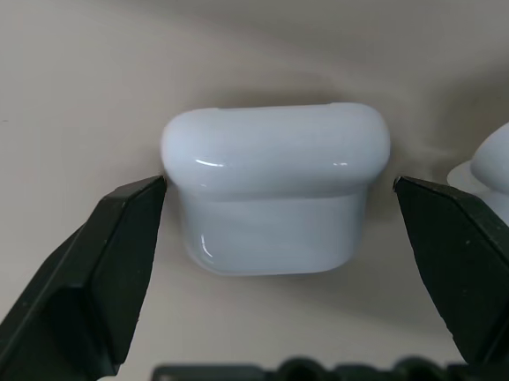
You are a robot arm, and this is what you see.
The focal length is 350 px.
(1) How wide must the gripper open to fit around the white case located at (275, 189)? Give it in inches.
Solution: 1.9
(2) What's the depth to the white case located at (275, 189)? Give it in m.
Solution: 0.083
